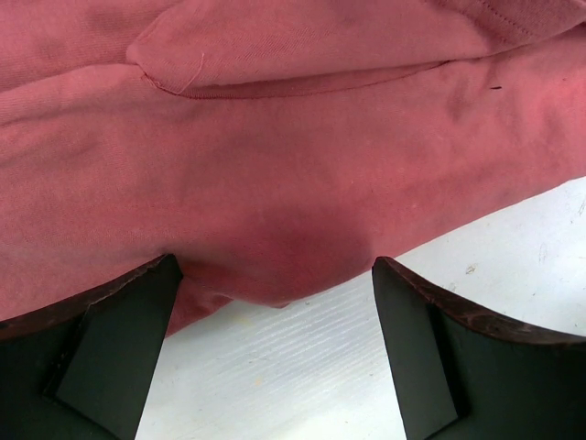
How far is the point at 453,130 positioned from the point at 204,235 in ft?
0.40

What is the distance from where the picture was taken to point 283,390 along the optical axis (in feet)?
0.62

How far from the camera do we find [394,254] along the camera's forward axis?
0.17m

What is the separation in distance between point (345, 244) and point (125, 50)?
114 millimetres

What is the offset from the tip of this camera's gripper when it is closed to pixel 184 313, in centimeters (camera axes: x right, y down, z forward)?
(-3.8, 2.2, 0.3)

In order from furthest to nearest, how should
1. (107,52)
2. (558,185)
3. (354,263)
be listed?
(558,185)
(354,263)
(107,52)

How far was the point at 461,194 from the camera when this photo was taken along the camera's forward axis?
0.573 feet

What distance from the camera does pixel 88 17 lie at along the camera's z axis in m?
0.12

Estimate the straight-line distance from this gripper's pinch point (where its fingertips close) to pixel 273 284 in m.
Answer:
0.01

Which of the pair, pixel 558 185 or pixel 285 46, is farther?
pixel 558 185

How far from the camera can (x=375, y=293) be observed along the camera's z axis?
144 millimetres

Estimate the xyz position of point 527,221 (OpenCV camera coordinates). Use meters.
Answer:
(0.136, -0.001, 0.201)

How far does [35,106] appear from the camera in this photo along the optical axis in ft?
0.39

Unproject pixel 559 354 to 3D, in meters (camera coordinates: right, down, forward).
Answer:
(0.037, 0.017, 0.047)

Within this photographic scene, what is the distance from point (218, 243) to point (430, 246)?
11.0 centimetres

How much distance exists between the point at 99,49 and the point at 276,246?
0.10 m

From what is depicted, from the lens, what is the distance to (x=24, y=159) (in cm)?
12.4

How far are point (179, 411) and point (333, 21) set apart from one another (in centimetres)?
18.5

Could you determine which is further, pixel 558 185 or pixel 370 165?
pixel 558 185

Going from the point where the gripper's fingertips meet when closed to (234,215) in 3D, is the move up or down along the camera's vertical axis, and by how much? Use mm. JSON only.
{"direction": "up", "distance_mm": 20}

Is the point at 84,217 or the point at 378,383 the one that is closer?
the point at 84,217

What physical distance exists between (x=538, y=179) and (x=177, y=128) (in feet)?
0.58

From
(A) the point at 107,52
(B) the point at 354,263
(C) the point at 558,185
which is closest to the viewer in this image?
(A) the point at 107,52

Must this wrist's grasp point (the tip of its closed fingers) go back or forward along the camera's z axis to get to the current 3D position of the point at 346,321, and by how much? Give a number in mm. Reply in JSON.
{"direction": "forward", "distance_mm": 37}

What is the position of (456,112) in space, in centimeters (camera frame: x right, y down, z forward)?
(7.8, -5.1, 16.3)

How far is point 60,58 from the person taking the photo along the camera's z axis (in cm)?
11.8

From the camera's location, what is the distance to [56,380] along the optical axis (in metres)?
0.07
